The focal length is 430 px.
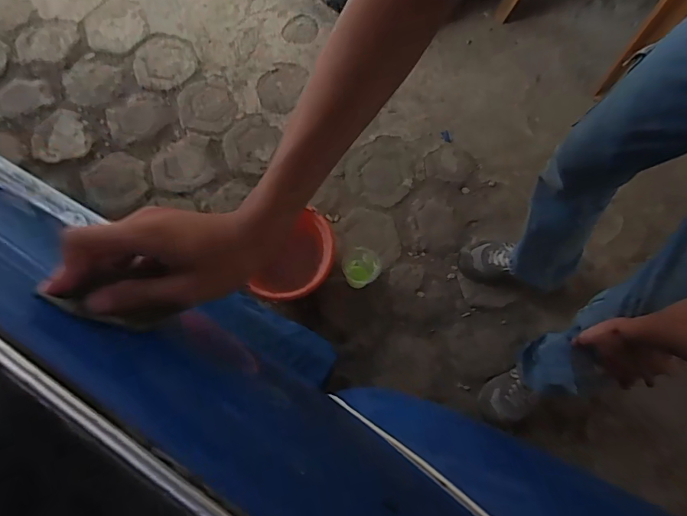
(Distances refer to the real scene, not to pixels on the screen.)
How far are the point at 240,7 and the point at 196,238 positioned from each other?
134.5 centimetres

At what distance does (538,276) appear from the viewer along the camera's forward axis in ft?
3.557

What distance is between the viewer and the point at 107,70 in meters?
1.292

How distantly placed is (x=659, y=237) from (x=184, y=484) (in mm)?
1336

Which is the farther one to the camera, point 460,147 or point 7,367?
point 460,147

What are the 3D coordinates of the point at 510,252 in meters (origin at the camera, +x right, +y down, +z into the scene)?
(0.424, -0.015, 1.100)

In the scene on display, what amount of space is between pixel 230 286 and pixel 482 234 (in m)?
1.010

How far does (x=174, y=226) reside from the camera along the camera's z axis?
0.289 metres

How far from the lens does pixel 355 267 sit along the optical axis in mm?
1133

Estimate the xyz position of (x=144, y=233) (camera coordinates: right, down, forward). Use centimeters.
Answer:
(-12.9, -1.6, 28.1)

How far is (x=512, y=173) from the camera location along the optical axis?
1.256 m

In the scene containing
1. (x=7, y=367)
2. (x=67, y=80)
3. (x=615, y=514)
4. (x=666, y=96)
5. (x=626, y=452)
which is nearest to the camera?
(x=7, y=367)

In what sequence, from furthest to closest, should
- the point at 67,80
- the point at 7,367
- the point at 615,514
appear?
the point at 67,80
the point at 615,514
the point at 7,367

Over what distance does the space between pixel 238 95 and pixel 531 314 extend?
104.2 centimetres

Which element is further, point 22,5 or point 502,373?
point 22,5

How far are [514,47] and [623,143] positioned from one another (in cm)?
82.9

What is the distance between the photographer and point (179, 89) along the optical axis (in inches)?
50.88

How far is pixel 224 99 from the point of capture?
1299mm

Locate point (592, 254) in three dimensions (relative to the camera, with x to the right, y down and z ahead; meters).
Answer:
(0.700, -0.010, 1.219)

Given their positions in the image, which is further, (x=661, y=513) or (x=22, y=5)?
(x=22, y=5)

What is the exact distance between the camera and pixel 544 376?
0.857m

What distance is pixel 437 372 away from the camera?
1107 millimetres

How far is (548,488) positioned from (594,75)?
1310mm
